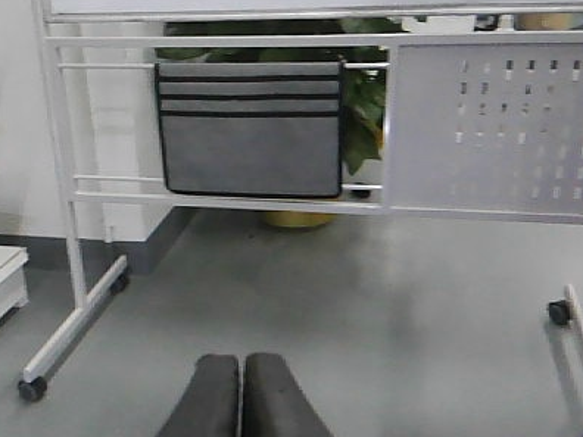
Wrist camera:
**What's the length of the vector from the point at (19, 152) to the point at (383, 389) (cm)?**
About 123.0 cm

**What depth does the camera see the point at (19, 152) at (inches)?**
About 82.0 in

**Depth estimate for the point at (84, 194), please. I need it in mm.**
About 1706 mm

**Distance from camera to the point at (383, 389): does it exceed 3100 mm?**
Nope

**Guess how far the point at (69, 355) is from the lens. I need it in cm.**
About 177.8 cm

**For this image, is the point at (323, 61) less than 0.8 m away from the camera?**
Nope

